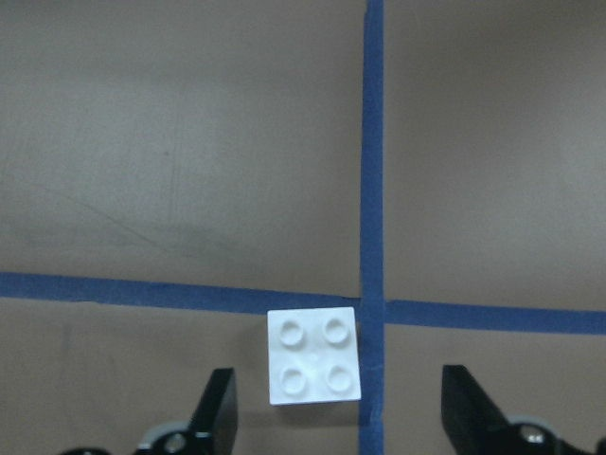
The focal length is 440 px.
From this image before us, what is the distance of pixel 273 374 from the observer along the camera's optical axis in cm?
15.5

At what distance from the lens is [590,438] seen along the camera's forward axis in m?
0.173

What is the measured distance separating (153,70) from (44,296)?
0.366ft

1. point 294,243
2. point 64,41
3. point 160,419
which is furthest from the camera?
point 64,41

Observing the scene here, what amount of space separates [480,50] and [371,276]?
0.132 m

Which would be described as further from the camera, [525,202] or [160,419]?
[525,202]

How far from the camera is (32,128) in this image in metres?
0.195

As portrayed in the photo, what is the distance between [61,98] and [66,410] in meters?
0.135

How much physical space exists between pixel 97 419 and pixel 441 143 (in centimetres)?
18.5

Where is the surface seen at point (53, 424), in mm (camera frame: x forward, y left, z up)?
(162, 93, -73)

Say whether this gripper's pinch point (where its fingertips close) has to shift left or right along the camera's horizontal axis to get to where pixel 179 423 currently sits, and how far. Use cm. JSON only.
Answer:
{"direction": "left", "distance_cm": 5.9}

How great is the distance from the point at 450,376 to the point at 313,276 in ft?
0.219

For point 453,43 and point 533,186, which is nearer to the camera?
point 533,186

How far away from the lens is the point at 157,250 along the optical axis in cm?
18.3

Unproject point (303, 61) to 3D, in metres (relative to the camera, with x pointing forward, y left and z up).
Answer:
(0.215, 0.001, 0.081)

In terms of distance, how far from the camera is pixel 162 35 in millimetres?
214

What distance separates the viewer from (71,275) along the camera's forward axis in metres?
0.178

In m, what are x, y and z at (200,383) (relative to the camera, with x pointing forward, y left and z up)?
(0.169, 0.040, -0.060)

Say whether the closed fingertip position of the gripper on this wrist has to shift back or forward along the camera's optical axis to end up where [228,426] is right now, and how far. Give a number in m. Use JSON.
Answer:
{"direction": "back", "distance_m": 0.025}

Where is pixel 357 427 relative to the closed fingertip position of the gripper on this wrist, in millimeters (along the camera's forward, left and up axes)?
(8, -8, -19)

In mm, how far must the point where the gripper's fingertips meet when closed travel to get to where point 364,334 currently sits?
26

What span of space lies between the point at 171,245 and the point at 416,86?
0.137 m

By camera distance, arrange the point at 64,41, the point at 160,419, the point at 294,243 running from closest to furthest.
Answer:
the point at 160,419 < the point at 294,243 < the point at 64,41

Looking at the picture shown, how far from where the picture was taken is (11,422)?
0.161 m

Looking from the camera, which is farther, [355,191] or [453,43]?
[453,43]

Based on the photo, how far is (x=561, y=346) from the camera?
0.599ft

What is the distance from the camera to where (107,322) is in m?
0.173
